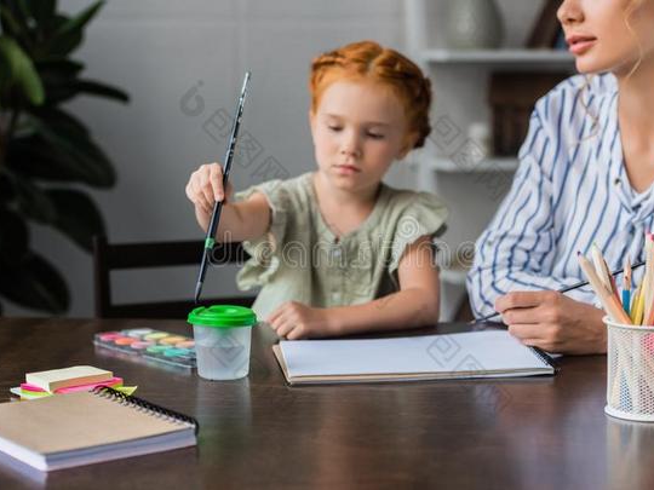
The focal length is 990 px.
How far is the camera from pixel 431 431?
1008 millimetres

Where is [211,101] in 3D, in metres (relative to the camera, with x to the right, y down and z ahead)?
(-0.39, -0.49, 3.37)

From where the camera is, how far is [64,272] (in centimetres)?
336

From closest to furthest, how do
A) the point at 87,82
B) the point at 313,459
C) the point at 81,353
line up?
the point at 313,459
the point at 81,353
the point at 87,82

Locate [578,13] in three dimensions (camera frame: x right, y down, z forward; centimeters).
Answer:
(41, -38, 163)

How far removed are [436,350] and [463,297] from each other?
2.15 meters

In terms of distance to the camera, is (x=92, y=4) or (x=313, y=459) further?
(x=92, y=4)

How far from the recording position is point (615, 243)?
1.71 metres

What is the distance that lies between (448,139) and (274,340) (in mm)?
2160

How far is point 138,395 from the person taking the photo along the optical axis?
3.78 feet

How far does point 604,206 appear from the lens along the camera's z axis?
173cm

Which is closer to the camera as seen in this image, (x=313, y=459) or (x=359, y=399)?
(x=313, y=459)

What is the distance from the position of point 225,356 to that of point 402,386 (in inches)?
8.6

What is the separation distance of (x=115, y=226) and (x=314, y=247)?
1.70m

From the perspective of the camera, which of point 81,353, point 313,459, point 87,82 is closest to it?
point 313,459

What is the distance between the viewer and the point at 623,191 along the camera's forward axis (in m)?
1.70

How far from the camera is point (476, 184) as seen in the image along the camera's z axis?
3573 mm

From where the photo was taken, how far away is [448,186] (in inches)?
139

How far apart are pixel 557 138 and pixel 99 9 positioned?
181 cm

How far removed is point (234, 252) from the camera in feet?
6.99

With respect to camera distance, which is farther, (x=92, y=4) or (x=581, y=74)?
(x=92, y=4)

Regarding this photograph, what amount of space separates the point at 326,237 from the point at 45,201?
128 cm

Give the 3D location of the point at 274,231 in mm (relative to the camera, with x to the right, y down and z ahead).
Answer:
(-95, -24, 1788)
